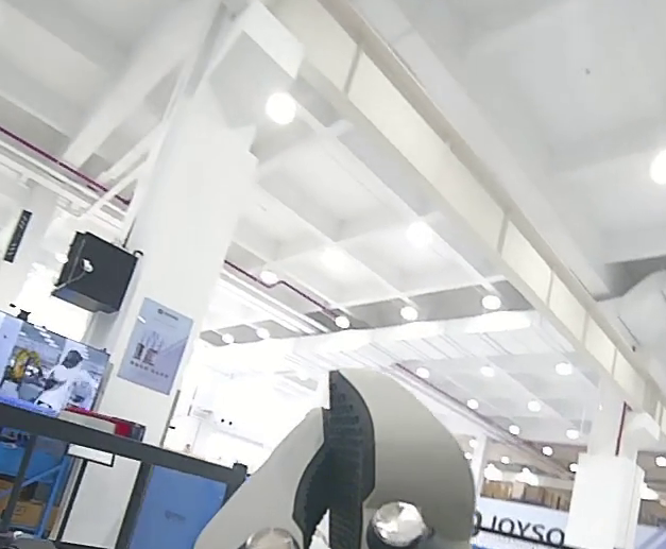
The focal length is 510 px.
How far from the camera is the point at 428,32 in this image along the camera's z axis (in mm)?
3397

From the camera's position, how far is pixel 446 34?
3.372m

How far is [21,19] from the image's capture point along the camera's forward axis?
13.430ft

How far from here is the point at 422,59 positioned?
3.551 metres

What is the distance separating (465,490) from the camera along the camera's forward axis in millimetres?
92

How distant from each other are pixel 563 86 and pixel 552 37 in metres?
0.334

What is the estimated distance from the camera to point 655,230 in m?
3.965

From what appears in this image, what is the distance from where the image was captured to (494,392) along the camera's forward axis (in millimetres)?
6303

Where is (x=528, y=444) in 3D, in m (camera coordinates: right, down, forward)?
(2.476, 2.243, 6.222)

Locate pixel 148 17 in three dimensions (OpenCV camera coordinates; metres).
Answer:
(-1.244, -1.657, 3.768)

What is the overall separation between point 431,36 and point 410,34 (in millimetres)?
132

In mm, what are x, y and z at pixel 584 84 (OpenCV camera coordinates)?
(1513, -1125, 3300)

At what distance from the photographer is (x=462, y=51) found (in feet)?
11.195

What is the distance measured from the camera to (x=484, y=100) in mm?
3627
